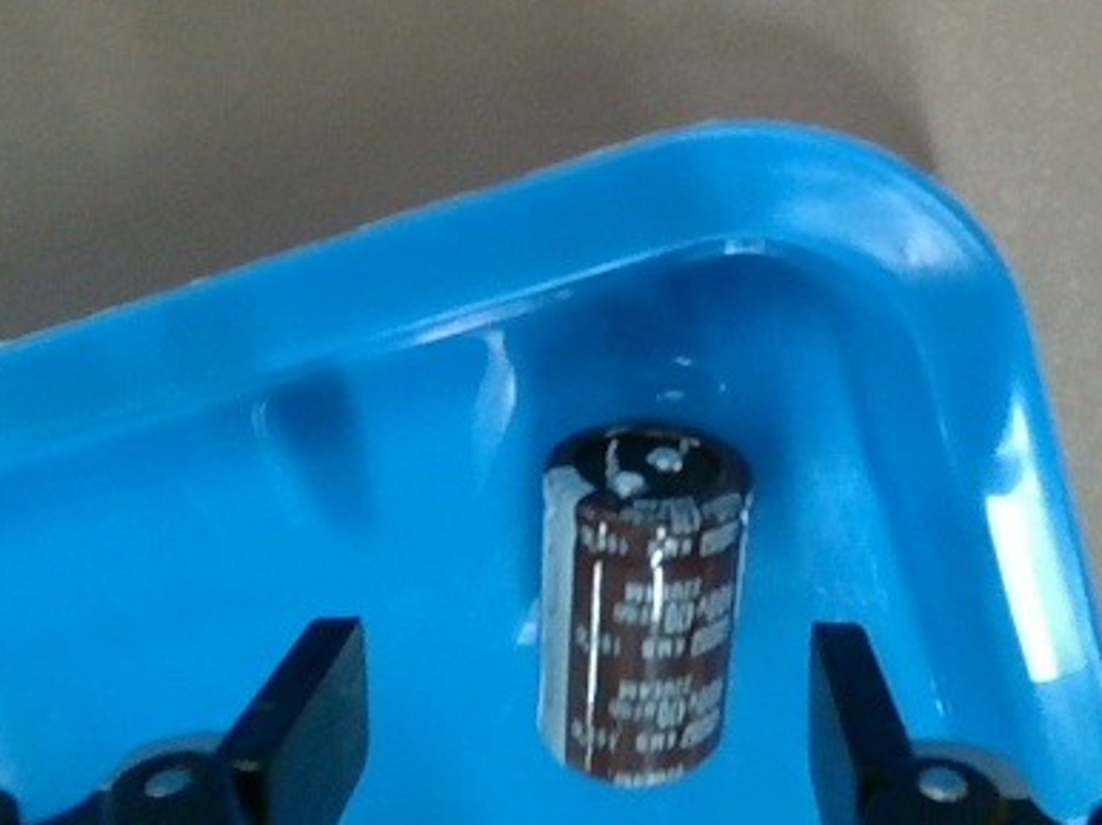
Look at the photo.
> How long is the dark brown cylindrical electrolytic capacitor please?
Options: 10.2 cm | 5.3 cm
5.3 cm
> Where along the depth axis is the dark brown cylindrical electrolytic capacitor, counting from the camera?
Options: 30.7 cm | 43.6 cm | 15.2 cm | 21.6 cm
15.2 cm
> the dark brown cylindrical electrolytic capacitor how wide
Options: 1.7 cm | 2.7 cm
2.7 cm
